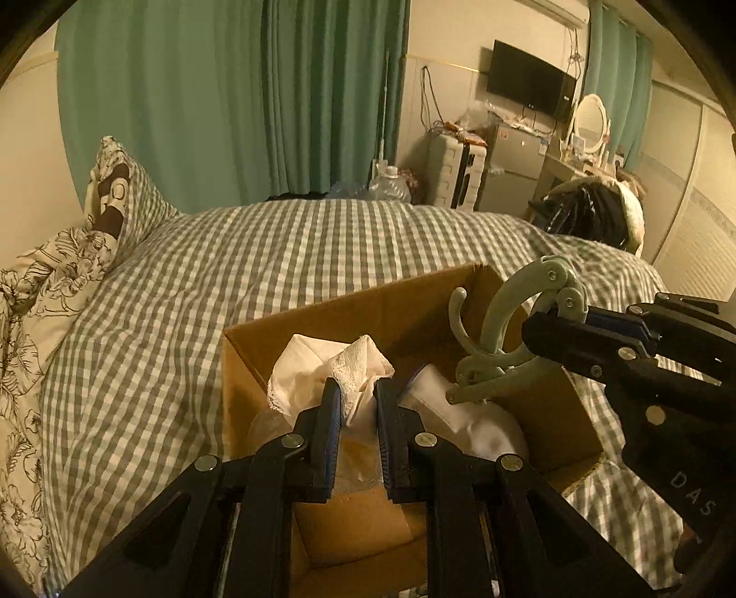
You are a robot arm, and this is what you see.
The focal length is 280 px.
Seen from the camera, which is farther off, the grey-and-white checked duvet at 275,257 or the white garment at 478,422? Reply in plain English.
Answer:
It's the grey-and-white checked duvet.
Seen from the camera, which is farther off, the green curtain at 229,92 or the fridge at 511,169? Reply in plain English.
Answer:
It's the fridge.
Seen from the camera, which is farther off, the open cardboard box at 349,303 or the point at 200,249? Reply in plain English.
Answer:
It's the point at 200,249.
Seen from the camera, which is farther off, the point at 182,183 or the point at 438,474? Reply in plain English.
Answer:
It's the point at 182,183.
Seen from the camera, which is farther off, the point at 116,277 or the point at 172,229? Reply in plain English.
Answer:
It's the point at 172,229.
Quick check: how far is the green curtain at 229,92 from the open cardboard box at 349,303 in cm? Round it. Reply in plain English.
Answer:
147 cm or so.
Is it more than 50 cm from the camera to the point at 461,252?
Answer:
No.
